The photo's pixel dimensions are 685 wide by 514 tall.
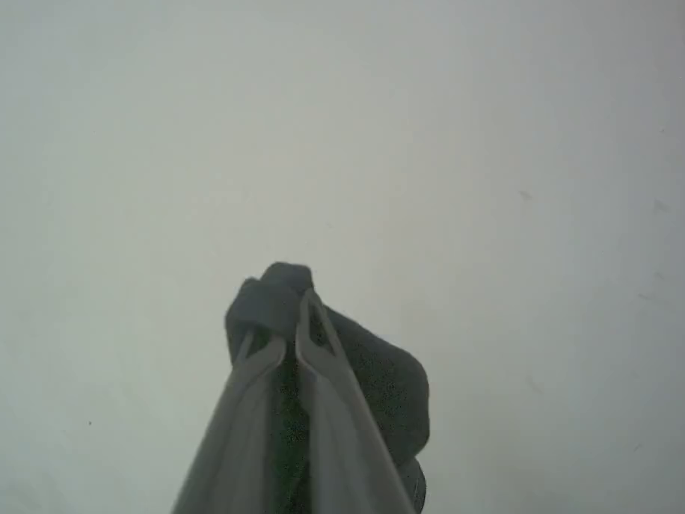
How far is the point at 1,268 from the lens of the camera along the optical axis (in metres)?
0.473

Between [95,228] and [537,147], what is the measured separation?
50.9 centimetres

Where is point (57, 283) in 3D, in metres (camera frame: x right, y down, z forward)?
(-0.396, 0.039, 0.470)

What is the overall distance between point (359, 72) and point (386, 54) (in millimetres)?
34

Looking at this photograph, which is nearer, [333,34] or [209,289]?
[333,34]

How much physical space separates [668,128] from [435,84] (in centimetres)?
20.6

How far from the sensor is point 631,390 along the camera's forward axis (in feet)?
1.344

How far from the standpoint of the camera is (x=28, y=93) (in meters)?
0.402

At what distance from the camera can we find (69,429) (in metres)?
0.542

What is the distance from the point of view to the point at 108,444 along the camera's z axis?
1.773 ft

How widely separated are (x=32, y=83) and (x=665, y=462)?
858 mm

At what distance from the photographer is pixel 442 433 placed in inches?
18.00

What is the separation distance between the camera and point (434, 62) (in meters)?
0.378

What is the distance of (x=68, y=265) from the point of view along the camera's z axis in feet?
1.508

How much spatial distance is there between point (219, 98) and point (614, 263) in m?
0.432

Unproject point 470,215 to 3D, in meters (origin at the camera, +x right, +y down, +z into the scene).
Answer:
(0.126, -0.042, 0.383)

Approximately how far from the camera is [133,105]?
0.392 metres

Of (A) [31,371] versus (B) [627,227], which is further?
(A) [31,371]

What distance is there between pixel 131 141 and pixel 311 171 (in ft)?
0.718

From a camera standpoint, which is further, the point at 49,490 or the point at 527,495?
the point at 49,490

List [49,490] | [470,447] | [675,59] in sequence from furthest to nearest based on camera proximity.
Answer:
1. [49,490]
2. [470,447]
3. [675,59]

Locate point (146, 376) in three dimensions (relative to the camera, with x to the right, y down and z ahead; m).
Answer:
(-0.274, 0.169, 0.494)

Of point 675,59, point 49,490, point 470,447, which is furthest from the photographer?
point 49,490
